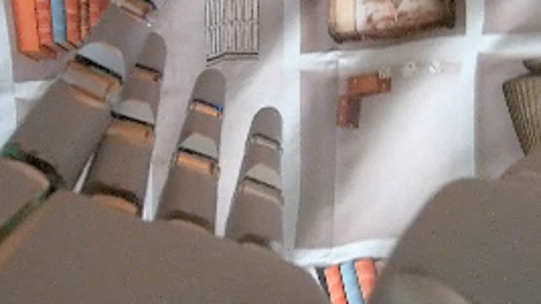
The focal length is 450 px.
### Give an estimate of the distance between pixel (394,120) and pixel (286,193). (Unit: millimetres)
About 137 mm

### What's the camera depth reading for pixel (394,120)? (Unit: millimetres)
About 483 mm

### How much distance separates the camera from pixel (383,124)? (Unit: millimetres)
About 484 mm

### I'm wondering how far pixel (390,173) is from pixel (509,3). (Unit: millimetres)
About 203 mm

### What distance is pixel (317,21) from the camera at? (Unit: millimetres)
About 487 mm

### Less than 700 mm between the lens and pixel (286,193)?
Yes

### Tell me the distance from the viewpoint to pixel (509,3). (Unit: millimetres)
About 469 mm

